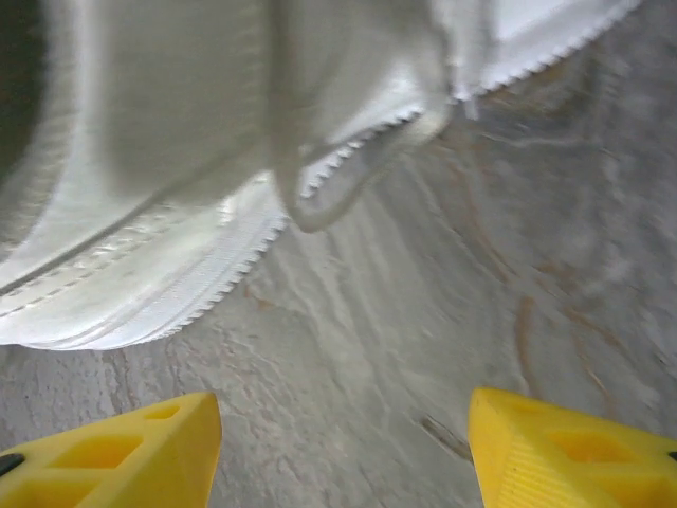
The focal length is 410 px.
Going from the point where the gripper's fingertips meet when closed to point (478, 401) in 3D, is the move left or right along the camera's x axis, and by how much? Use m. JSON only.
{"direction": "right", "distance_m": 0.029}

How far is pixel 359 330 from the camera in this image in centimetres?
13.8

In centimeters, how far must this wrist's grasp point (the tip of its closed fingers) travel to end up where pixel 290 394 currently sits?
5.1

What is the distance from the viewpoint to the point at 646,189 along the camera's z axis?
0.409 ft

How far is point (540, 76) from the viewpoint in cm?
13.6

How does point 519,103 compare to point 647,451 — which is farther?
point 519,103

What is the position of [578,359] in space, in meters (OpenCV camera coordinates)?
(0.071, 0.031, 0.123)

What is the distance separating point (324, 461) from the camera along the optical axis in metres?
0.134

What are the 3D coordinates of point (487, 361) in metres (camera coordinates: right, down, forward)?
(0.046, 0.033, 0.128)

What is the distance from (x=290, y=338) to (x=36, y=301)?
0.076 m

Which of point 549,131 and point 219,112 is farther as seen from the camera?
point 549,131

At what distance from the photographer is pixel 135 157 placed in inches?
2.76

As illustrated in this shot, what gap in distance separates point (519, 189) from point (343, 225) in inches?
2.32

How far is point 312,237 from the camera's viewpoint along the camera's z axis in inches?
5.73

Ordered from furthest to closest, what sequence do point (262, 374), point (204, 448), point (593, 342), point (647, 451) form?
point (262, 374), point (593, 342), point (204, 448), point (647, 451)

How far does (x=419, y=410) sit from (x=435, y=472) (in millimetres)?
19

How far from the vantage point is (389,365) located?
0.134 metres

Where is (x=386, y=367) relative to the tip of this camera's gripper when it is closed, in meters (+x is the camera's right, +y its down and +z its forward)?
(0.014, 0.001, 0.041)

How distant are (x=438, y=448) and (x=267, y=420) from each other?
0.187 feet

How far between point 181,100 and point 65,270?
1.64 inches

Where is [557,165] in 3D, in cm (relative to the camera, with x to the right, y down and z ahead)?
(7.0, -2.8, 13.1)

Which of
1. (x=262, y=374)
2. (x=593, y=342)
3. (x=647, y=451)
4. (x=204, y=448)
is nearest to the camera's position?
(x=647, y=451)

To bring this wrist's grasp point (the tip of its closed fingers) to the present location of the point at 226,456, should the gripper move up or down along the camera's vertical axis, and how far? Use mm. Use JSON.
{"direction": "down", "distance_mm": 34}

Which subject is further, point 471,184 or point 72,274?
point 471,184

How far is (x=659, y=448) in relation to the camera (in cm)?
6.4

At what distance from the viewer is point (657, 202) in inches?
4.86

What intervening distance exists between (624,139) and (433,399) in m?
0.101
